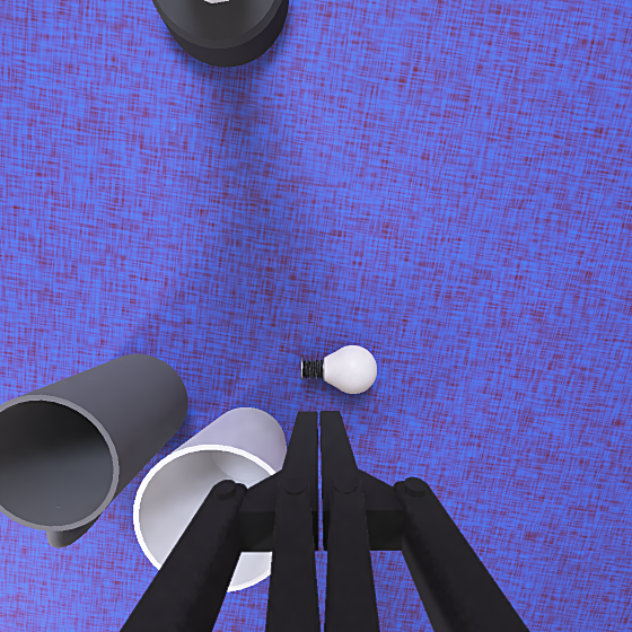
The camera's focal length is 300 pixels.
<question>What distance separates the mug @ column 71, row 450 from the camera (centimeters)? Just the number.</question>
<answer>20.8</answer>
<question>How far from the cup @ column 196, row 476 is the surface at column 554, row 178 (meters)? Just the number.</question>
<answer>0.344</answer>
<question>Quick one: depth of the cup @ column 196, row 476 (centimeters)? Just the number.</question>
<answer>22.0</answer>
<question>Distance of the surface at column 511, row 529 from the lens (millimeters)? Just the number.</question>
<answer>254</answer>
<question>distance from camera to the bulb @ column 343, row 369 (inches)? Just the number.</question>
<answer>8.0</answer>
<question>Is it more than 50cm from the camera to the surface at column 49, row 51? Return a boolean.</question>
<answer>false</answer>
